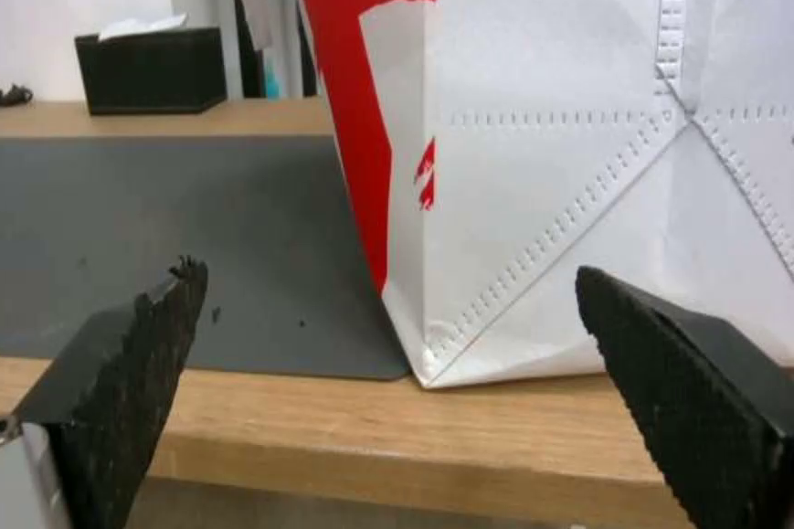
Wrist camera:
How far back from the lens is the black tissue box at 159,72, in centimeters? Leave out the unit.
70.9
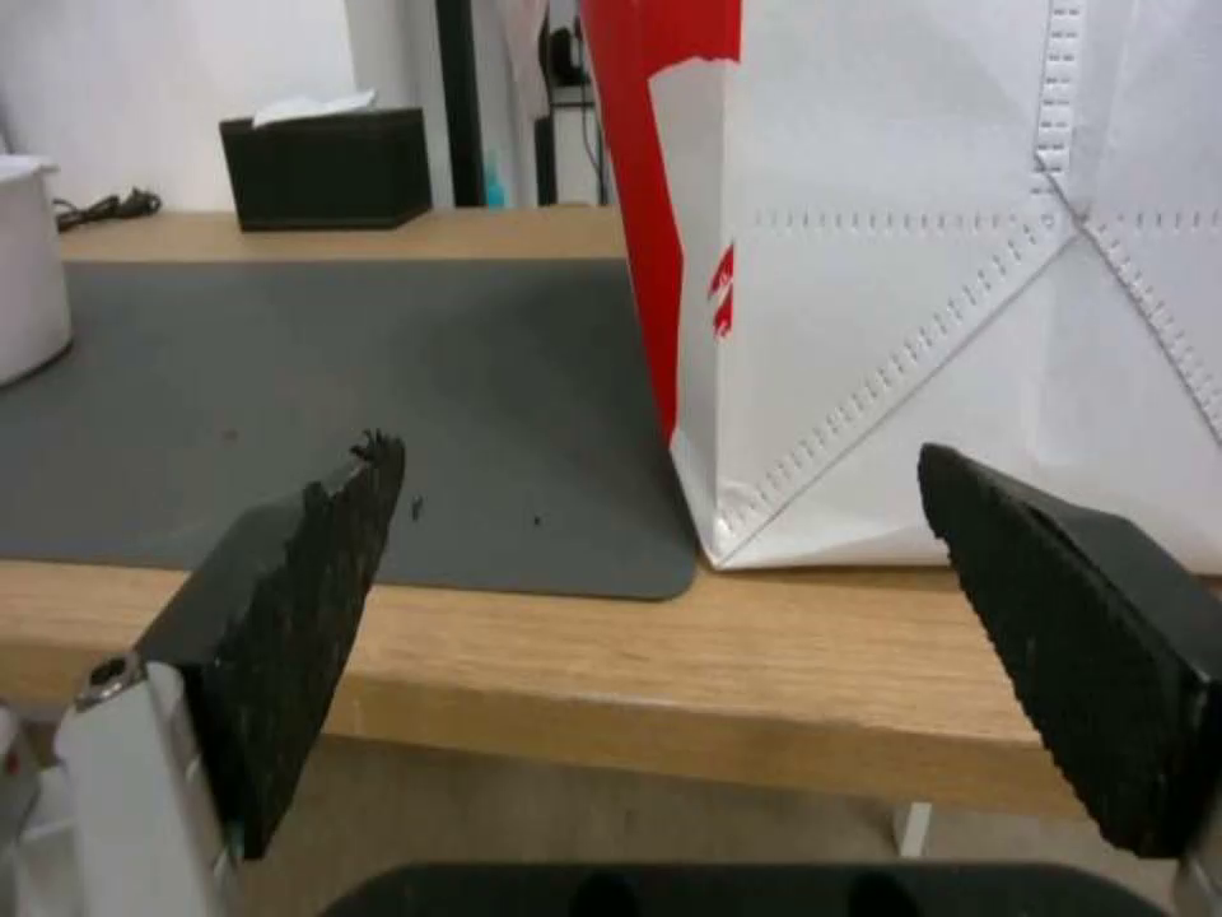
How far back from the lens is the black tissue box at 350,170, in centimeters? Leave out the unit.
70.8
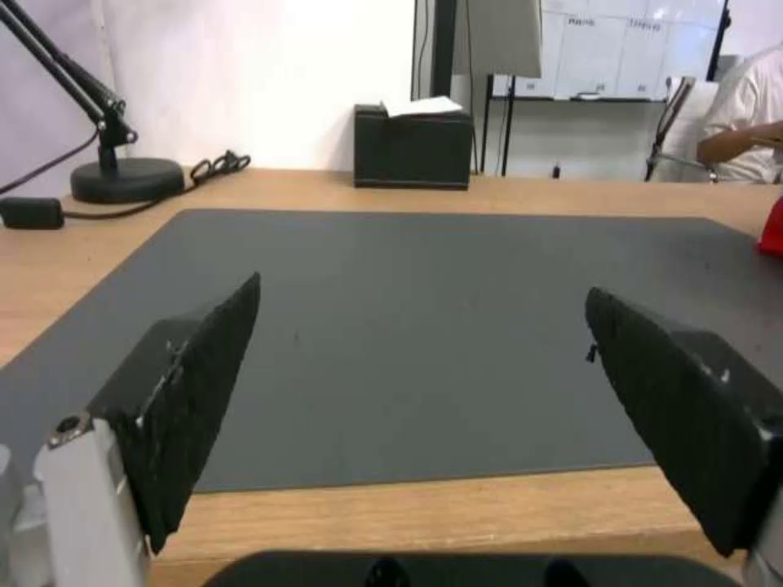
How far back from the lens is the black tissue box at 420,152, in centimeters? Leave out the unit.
64.9
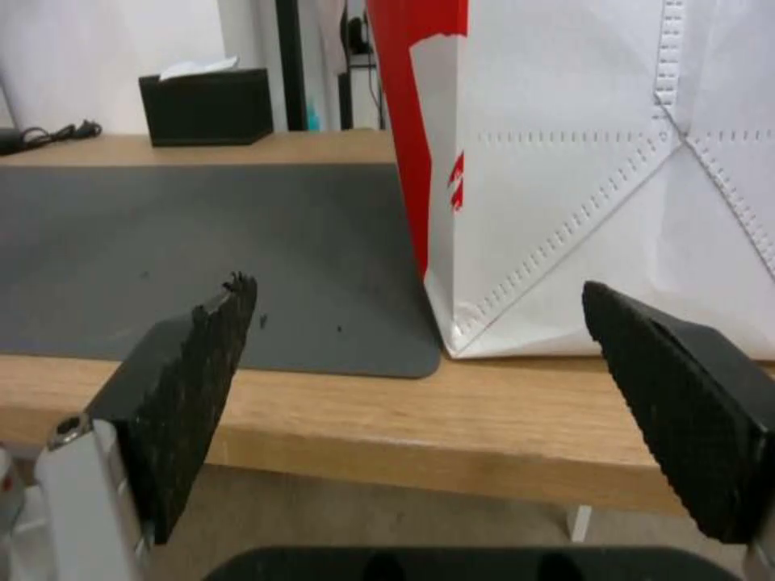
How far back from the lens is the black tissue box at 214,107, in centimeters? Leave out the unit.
70.7
